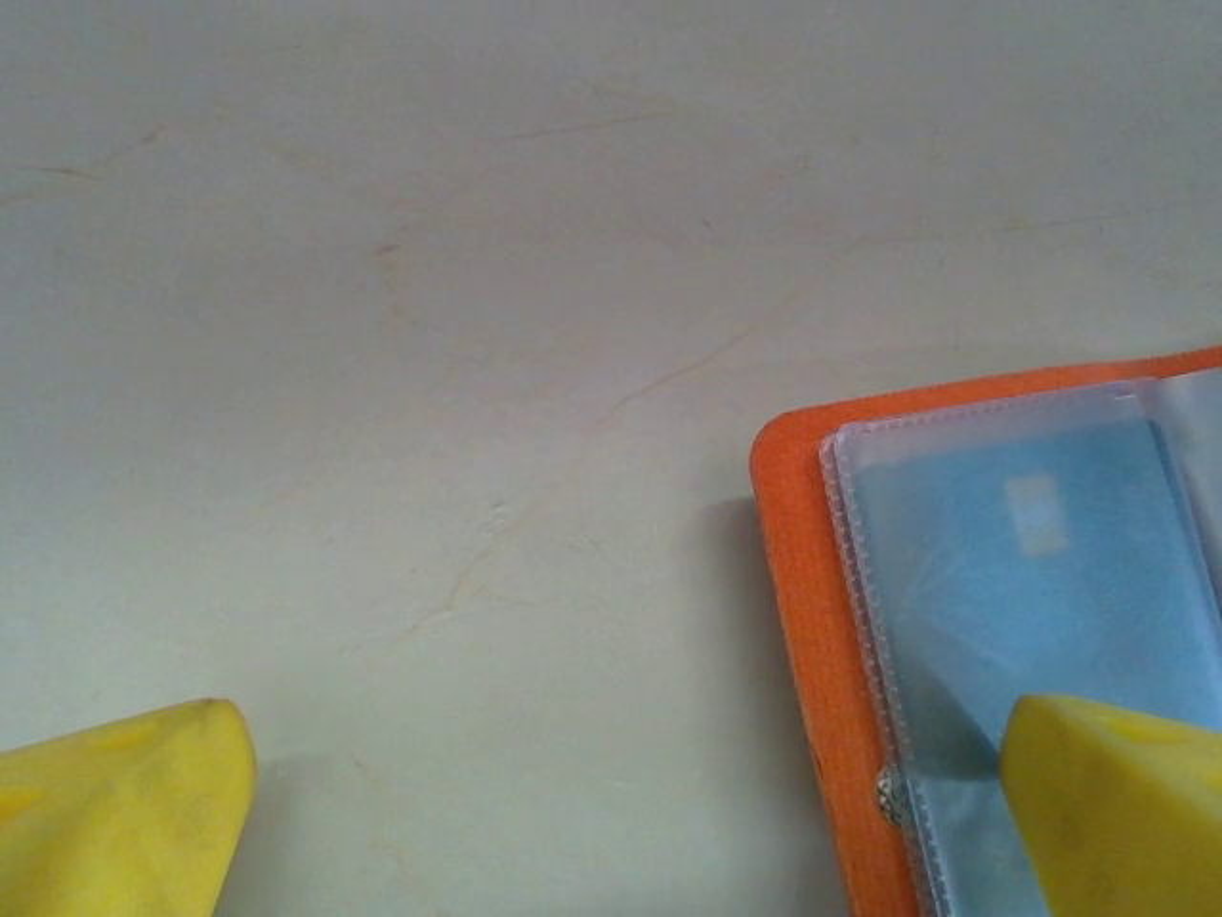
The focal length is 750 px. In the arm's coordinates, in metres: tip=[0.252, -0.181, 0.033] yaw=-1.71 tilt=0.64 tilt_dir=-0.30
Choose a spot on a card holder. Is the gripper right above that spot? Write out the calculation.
Card holder: pixel (787, 575)
Where the gripper would land: (610, 715)
Gap right in the picture: about 0.022 m
Gap up in the picture: about 0.019 m
Picture right, in the arm's axes = (cos(yaw), sin(yaw)) = (cos(-1.71), sin(-1.71)) = (-0.139, -0.990)
Picture up, in the arm's axes = (-sin(yaw), cos(yaw)) = (0.990, -0.139)
Move = gap right * picture right + gap up * picture up = 0.022 * (-0.139, -0.990) + 0.019 * (0.990, -0.139) = (0.016, -0.024) m
Goal = tip + move = (0.252, -0.181) + (0.016, -0.024) = (0.268, -0.205) m
Length of the move = sqrt(0.016^2 + (-0.024)^2) = 0.029 m
Lined up (within 0.02 m)? 0.029 >= 0.02, so no
